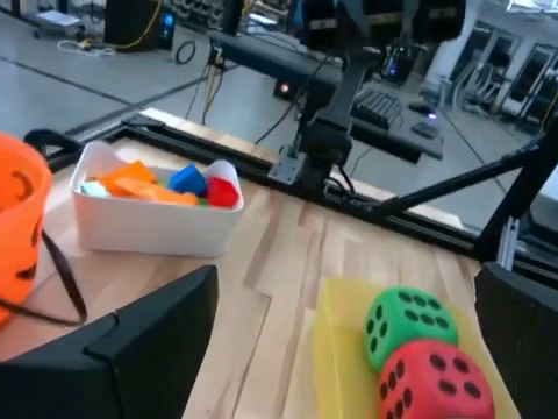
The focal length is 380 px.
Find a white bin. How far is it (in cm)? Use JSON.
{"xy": [124, 225], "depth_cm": 43.9}
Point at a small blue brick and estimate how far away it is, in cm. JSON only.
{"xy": [188, 180], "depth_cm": 51.3}
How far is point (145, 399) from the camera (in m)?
0.070
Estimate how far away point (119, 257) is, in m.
0.452
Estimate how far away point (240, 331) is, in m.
0.417
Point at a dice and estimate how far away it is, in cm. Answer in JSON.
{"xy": [435, 388], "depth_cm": 32.4}
